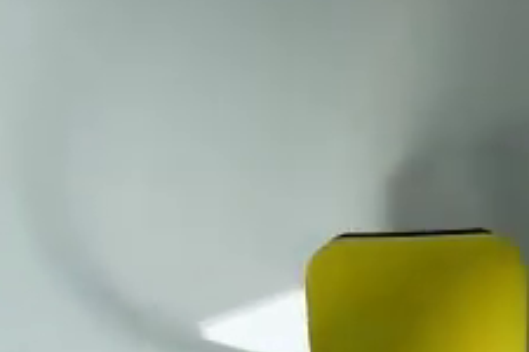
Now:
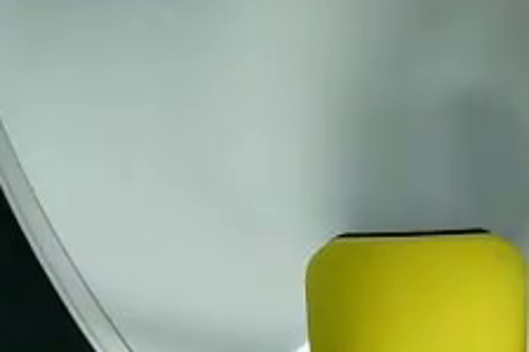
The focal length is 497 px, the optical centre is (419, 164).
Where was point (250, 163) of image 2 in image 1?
[43, 179]
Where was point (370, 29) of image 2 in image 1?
[144, 96]
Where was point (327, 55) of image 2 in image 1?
[109, 109]
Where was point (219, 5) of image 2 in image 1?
[57, 37]
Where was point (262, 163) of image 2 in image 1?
[50, 183]
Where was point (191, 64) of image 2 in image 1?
[29, 82]
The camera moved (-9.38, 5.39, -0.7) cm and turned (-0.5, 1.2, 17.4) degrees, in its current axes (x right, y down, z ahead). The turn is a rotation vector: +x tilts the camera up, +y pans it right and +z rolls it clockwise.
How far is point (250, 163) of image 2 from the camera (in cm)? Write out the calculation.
Match in image 1: (43, 179)
Lens distortion: too large to triangulate
Estimated depth ~ 17.1 cm
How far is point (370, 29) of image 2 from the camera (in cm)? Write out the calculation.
Match in image 1: (144, 96)
Lens distortion: too large to triangulate
Estimated depth ~ 17.2 cm
